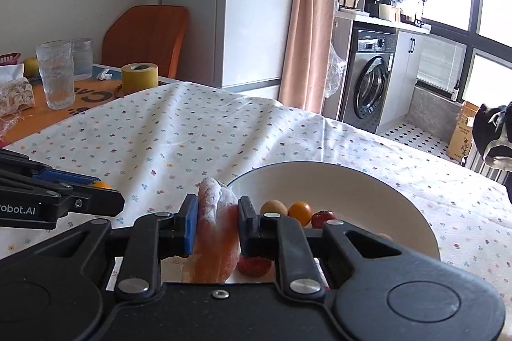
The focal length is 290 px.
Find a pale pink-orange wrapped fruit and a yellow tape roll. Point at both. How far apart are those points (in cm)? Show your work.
Pale pink-orange wrapped fruit: at (216, 225), depth ≈ 11.8 cm
Yellow tape roll: at (139, 77), depth ≈ 58.7 cm
Offset in the image plane ≈ 22.6 cm
Depth offset = 58.7 − 11.8 = 46.9 cm
Total distance = √(offset in the image plane² + depth offset²) = √(22.6² + 46.9²) = 52.1 cm
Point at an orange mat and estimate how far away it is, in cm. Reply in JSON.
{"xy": [94, 96], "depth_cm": 58.7}
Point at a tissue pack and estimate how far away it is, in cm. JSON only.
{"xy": [8, 94], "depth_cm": 46.6}
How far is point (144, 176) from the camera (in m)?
0.326
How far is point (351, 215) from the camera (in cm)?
27.0
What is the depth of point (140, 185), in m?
0.310
